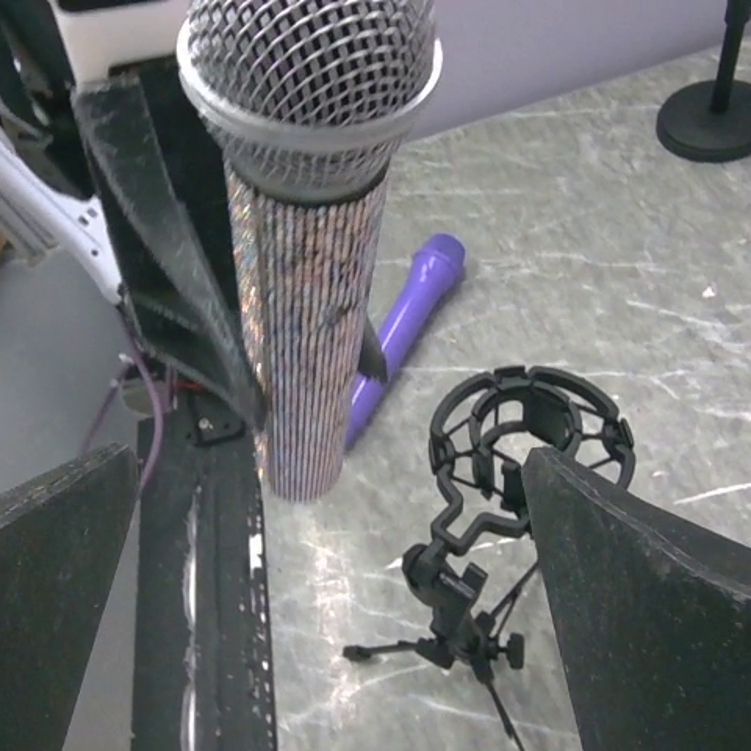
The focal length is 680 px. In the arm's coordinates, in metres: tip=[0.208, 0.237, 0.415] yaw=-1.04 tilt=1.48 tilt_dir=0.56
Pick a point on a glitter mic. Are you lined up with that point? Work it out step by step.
Glitter mic: at (305, 74)
Where the gripper would land, going straight down: (501, 714)
Offset right in the picture ≈ 0.015 m (measured in the arm's xy plane; from this camera angle, the point appears left of the landing spot)
Offset up in the picture ≈ 0.043 m
Picture right, in the arm's axes = (cos(yaw), sin(yaw)) = (cos(-1.04), sin(-1.04)) = (0.506, -0.862)
Picture up, in the arm's axes = (-sin(yaw), cos(yaw)) = (0.862, 0.506)
Move = offset right × picture right + offset up × picture up = 0.015 × (0.506, -0.862) + 0.043 × (0.862, 0.506) = (0.045, 0.009) m
Target = tip + move = (0.208, 0.237) + (0.045, 0.009) = (0.253, 0.246) m
Distance to move = √(0.045² + 0.009²) = 0.046 m
Lined up (within 0.02 m)? 0.046 ≥ 0.02, so no
